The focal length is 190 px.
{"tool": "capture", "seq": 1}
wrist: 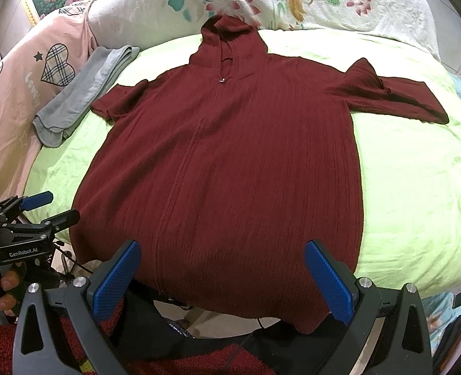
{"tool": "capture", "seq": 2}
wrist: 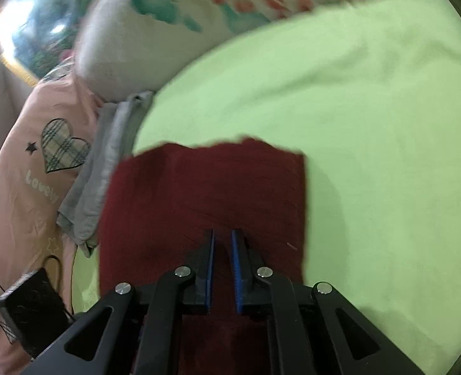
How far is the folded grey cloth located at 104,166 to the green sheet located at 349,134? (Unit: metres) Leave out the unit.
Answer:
0.533
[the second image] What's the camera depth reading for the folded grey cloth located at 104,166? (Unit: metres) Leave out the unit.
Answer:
0.441
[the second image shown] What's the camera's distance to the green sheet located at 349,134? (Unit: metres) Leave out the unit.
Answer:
0.150
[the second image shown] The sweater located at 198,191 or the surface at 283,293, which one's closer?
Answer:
surface at 283,293
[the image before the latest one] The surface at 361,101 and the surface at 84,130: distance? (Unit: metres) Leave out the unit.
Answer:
0.661
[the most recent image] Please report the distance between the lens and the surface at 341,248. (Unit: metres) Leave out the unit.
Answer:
0.119
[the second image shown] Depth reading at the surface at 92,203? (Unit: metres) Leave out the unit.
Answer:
0.399
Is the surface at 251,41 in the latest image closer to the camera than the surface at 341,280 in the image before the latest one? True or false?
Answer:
False.
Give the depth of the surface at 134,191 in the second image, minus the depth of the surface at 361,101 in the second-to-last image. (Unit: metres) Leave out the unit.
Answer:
-0.055
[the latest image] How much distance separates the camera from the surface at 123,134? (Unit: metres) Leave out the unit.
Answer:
0.443
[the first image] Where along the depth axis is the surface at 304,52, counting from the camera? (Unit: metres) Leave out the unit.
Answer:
0.377
